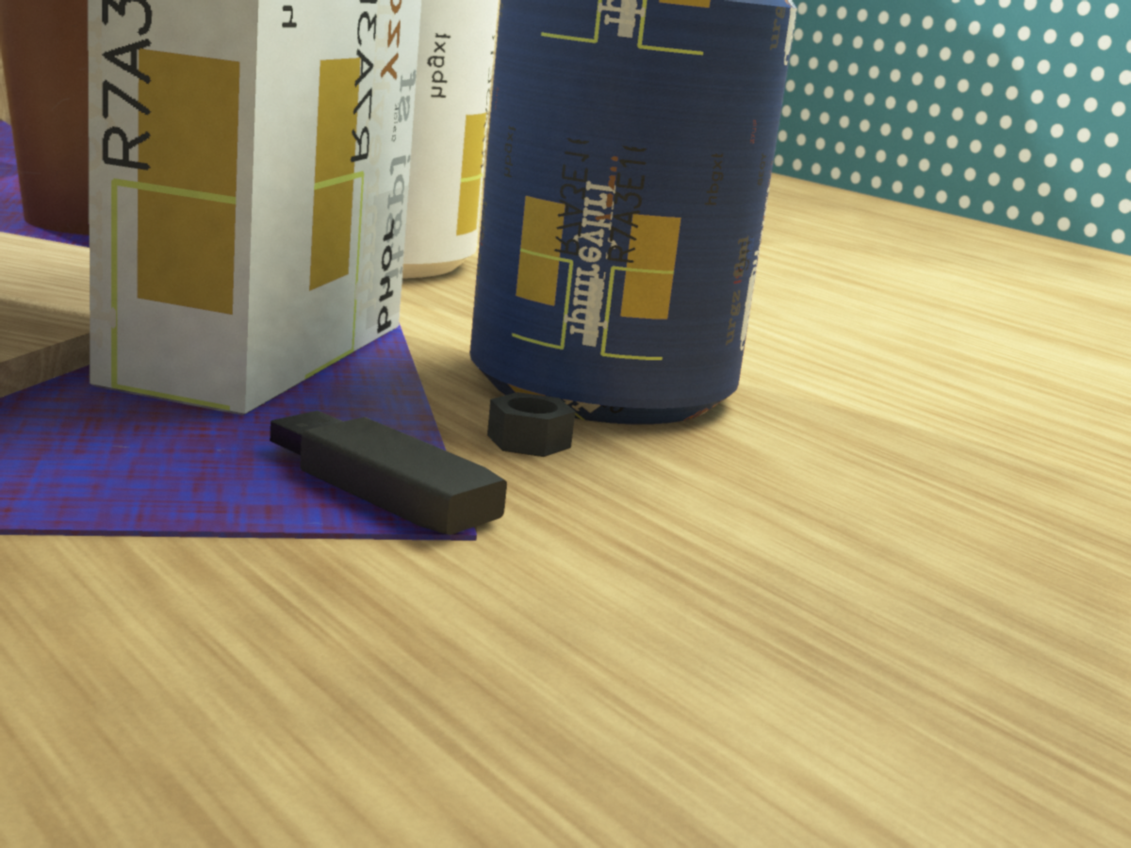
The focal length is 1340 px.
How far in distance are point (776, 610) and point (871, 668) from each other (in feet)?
0.07

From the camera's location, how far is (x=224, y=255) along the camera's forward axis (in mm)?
272

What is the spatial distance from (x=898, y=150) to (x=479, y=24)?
1.257ft

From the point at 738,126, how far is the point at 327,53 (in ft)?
0.29

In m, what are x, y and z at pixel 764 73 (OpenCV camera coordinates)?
(0.043, -0.076, 0.288)

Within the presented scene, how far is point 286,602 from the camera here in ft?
0.68

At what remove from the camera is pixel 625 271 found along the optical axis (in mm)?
290

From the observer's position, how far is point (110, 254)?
27.9cm

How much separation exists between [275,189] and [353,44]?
4.6cm

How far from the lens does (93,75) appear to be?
0.27 metres

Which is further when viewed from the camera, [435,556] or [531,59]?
[531,59]

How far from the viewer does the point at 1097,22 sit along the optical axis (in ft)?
2.08

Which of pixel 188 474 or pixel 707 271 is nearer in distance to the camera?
pixel 188 474

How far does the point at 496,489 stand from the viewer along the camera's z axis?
0.24 meters

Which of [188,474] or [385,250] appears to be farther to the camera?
[385,250]

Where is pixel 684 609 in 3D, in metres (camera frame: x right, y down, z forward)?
(0.020, 0.030, 0.219)

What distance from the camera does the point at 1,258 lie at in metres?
0.36
